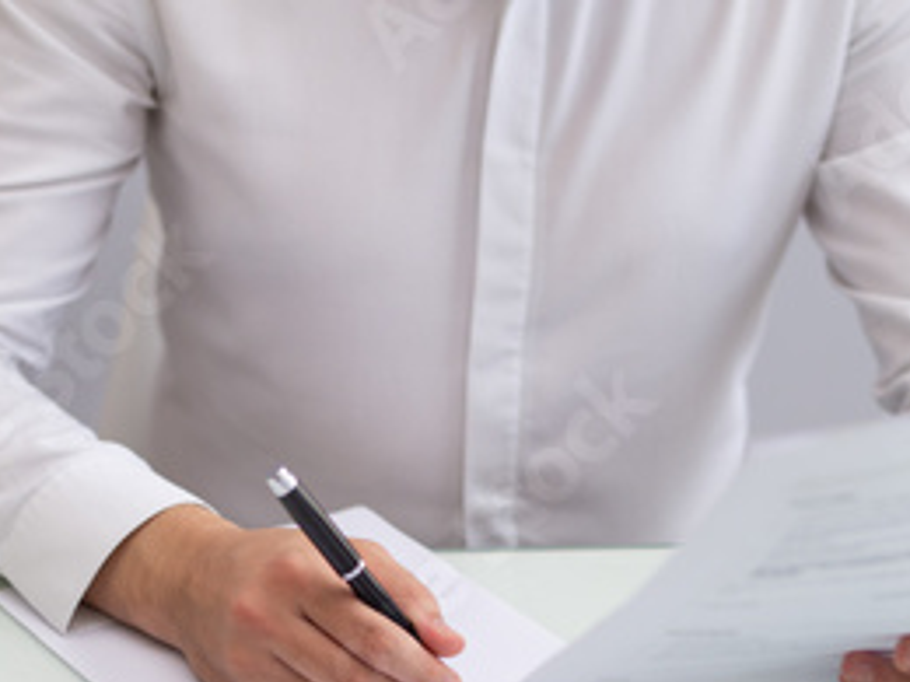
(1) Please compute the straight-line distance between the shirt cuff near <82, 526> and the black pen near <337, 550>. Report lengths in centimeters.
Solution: 15.1 centimeters.
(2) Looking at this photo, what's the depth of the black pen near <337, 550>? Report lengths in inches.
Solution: 46.4 inches.
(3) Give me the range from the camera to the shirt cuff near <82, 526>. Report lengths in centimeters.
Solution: 126.9 centimeters.
